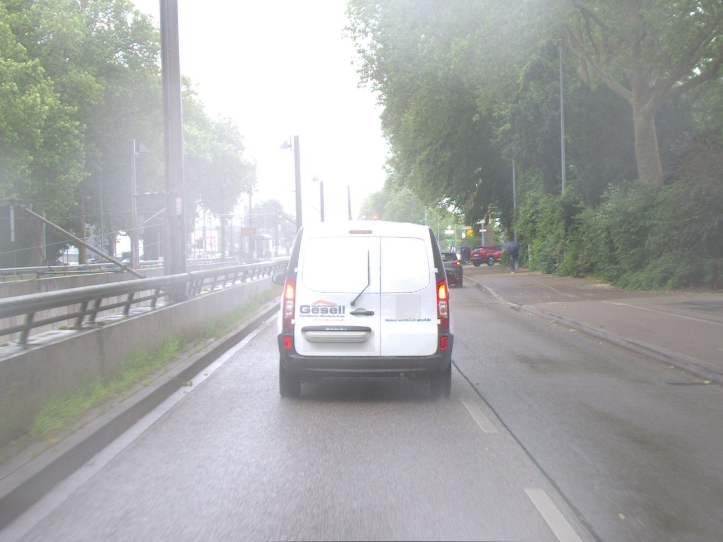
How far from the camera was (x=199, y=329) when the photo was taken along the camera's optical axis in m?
21.3

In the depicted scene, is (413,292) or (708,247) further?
(708,247)

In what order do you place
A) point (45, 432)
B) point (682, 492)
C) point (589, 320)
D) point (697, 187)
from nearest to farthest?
point (682, 492) < point (45, 432) < point (589, 320) < point (697, 187)

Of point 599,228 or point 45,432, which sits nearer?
point 45,432

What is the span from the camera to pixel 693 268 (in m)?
44.2

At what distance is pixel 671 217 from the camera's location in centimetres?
4789

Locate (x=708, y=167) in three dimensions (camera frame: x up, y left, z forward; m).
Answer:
(2.97, -10.01, 44.53)

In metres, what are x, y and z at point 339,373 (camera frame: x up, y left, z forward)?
(-0.96, 0.21, 14.55)

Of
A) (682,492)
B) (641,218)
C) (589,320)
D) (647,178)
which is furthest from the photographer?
(647,178)

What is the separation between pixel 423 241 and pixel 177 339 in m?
5.03

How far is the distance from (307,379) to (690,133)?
133 ft

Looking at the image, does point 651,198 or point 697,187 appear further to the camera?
point 651,198

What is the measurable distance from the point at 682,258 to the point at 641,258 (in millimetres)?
2967

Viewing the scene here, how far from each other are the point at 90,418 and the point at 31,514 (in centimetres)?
345

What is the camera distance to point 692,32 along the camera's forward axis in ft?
160

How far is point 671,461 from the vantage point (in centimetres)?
1141

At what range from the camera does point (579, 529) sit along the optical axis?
8593 mm

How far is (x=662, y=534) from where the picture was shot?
8373 millimetres

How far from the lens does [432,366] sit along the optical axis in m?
14.5

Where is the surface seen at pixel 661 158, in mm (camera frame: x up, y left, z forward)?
(3643, -9768, 50317)

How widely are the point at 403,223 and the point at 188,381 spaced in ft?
10.4

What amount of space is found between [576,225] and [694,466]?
2203 inches

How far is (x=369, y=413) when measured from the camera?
14524 millimetres
